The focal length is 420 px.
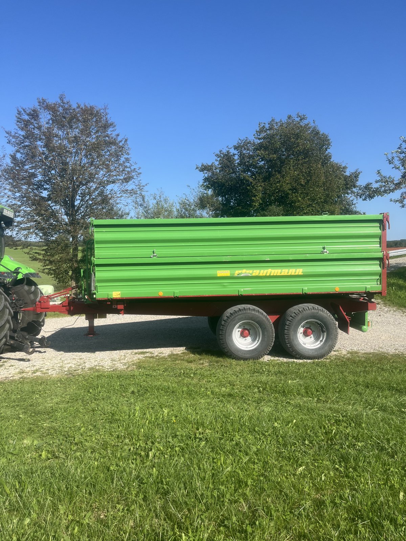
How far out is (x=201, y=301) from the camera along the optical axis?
804 centimetres

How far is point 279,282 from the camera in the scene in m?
7.82

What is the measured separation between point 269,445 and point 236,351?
4065mm

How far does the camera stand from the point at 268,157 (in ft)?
72.9

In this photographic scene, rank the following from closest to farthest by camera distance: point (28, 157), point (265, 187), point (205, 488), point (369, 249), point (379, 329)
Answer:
point (205, 488) → point (369, 249) → point (379, 329) → point (28, 157) → point (265, 187)

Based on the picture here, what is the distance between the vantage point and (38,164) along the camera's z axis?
1554 centimetres

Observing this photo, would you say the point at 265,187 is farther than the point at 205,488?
Yes

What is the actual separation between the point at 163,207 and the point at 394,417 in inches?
1015

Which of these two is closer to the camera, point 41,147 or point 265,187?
point 41,147

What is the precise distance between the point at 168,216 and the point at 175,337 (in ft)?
64.8

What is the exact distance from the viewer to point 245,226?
7688 millimetres

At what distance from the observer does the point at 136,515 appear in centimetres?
276

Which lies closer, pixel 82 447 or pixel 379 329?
pixel 82 447

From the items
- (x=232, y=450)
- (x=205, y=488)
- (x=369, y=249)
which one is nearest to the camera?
(x=205, y=488)

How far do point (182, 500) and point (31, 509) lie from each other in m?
1.00

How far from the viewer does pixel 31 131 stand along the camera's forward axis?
15516mm

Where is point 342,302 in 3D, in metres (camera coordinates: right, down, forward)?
(2.75, 0.63, 8.32)

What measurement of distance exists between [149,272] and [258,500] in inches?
203

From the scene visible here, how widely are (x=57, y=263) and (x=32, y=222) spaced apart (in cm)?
175

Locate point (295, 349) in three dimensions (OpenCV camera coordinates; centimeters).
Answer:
(171, 146, 784)

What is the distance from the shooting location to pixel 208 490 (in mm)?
2986

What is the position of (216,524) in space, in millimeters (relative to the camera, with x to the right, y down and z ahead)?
(87, 1616, 2693)

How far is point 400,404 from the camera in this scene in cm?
473
